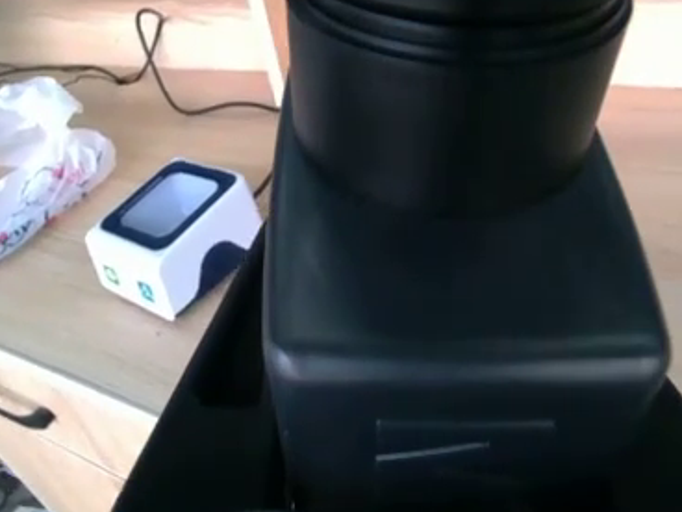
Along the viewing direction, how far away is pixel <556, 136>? Roughly 2.5 inches.
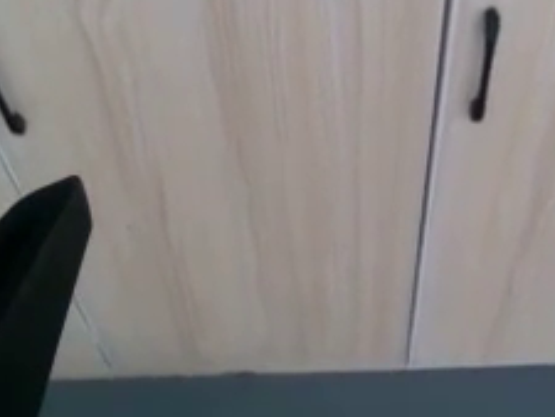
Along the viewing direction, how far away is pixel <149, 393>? Roughly 49.1 inches.
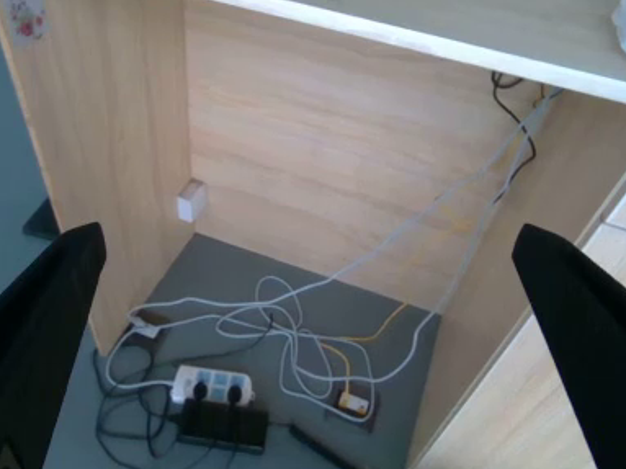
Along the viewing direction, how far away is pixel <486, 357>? Roughly 32.4 inches.
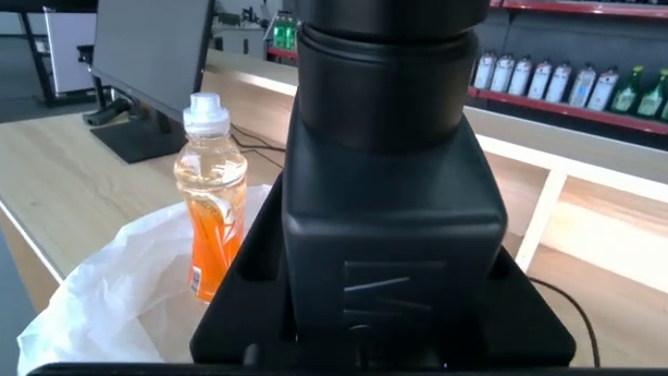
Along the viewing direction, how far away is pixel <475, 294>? Roughly 2.7 inches.
